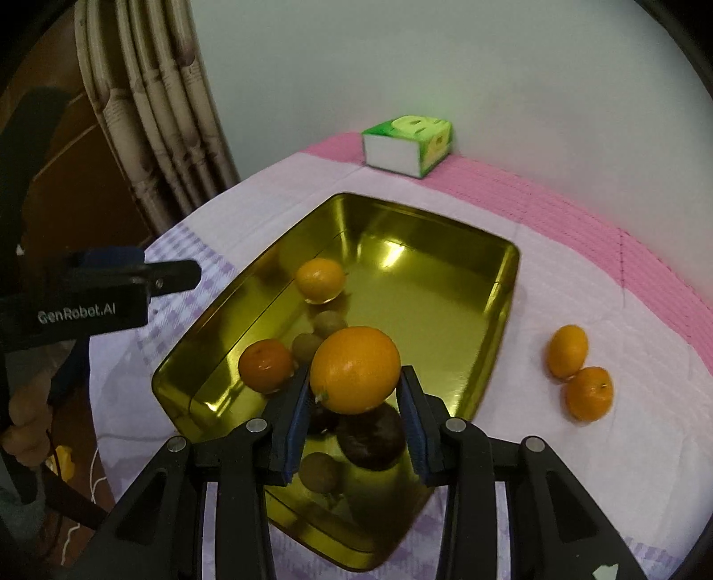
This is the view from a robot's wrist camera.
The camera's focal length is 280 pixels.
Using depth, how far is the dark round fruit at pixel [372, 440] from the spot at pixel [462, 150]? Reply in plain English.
The real-world distance between the dark round fruit at pixel [372, 440] and the spot at pixel [462, 150] is approximately 17.3 inches.
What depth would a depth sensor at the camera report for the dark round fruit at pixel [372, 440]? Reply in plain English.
From the viewpoint of this photo, the dark round fruit at pixel [372, 440] is 5.0 inches away.
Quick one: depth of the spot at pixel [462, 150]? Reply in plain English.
The camera is separated from the spot at pixel [462, 150] by 14.9 inches.
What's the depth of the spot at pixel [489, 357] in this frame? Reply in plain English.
The z-distance from the camera to the spot at pixel [489, 357] is 5.8 inches.
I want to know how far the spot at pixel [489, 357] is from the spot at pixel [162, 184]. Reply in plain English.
The real-world distance between the spot at pixel [489, 357] and the spot at pixel [162, 184] is approximately 44.3 inches.
